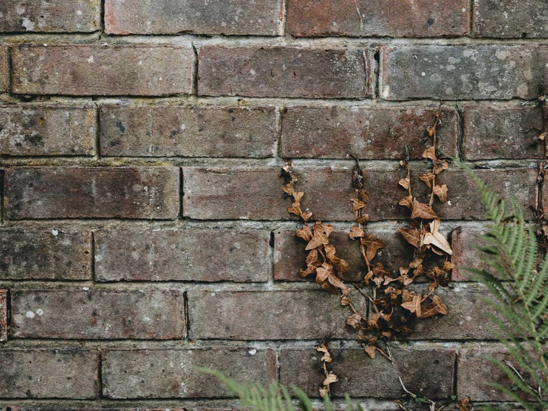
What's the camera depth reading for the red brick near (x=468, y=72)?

The red brick near (x=468, y=72) appears at a camera distance of 86.0 cm.

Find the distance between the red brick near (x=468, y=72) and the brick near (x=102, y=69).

Taking depth into account, the red brick near (x=468, y=72) and the brick near (x=102, y=69) are 44.4 cm apart.

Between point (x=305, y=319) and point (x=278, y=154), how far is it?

A straight line from point (x=278, y=154) to point (x=305, y=319) would be 20.4 cm long.

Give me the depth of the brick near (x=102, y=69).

The brick near (x=102, y=69) lies at roughly 85.7 cm from the camera.

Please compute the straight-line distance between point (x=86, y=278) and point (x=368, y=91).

As the crow flies, point (x=86, y=278) to point (x=368, y=91) is 41.2 cm.

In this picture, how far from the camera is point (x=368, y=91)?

The photo places point (x=368, y=91) at a depth of 86.2 cm.

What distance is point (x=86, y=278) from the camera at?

Along the camera's viewing axis, point (x=86, y=278) is 86.1 cm out.

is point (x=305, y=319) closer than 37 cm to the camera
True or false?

False

